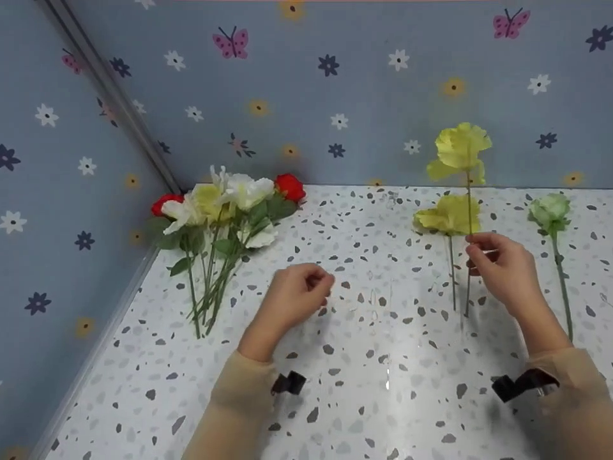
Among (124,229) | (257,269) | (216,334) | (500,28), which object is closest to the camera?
(500,28)

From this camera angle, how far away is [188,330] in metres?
0.642

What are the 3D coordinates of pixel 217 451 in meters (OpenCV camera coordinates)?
(-0.109, 0.277, 0.432)

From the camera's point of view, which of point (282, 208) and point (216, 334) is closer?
point (216, 334)

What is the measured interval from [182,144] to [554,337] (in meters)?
0.810

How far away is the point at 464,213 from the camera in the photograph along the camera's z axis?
2.166ft

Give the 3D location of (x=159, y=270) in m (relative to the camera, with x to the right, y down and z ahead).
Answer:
(-0.305, 0.085, 0.746)

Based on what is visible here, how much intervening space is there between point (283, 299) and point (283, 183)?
349mm

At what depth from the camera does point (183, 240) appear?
76.5 centimetres

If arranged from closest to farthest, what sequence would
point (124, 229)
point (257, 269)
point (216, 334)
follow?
point (216, 334)
point (257, 269)
point (124, 229)

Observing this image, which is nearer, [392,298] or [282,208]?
[392,298]

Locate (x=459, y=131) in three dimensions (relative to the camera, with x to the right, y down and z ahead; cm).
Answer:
(24.1, -15.5, 50.9)

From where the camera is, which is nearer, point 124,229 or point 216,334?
point 216,334

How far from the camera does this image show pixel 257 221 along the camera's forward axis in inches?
28.28

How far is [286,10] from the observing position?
0.558 m

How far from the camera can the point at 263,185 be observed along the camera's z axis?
28.26 inches

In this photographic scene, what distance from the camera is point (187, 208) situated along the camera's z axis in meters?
0.762

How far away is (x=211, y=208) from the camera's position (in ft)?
2.564

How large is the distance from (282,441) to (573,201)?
737 millimetres

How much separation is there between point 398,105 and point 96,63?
0.569 metres

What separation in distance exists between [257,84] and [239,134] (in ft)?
0.437

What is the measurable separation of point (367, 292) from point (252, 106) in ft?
1.450

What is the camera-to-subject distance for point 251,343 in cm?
44.9
